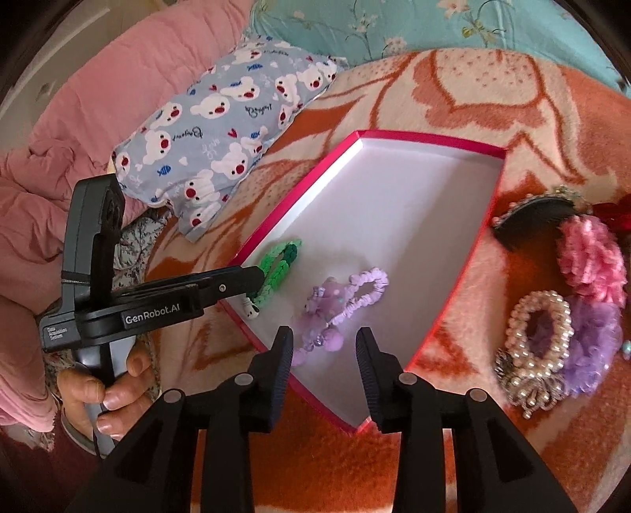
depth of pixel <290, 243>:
10.0 in
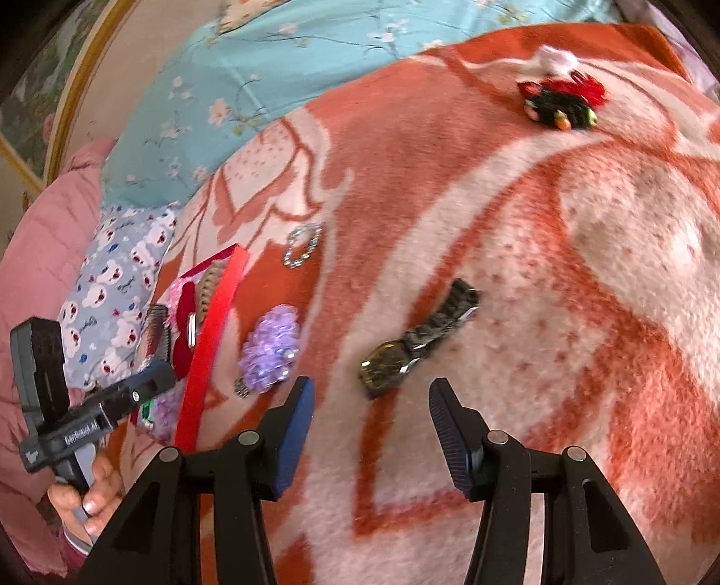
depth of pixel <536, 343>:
4.5 in
